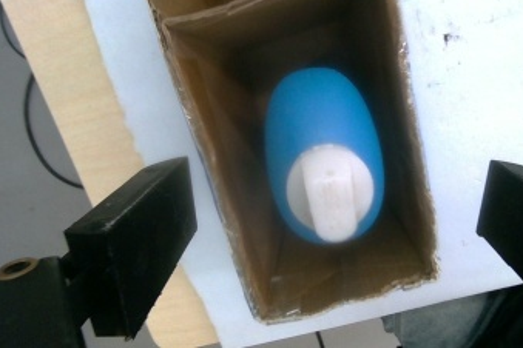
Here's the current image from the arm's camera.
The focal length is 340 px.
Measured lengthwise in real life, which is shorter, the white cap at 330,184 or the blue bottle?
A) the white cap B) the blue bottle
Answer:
A
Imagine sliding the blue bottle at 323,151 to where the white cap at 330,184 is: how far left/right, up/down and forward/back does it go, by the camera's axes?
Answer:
2 mm to the right, 12 mm down, 9 mm back
